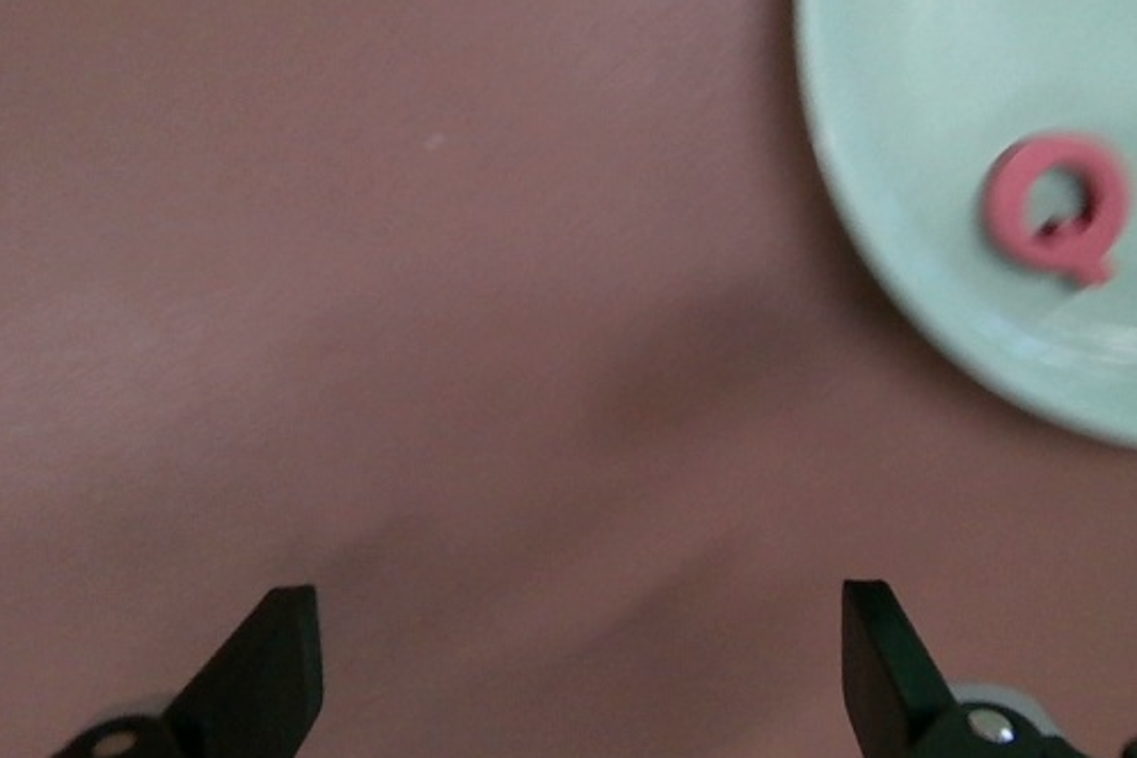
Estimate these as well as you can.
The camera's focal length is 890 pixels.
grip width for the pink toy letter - 0.03 m.
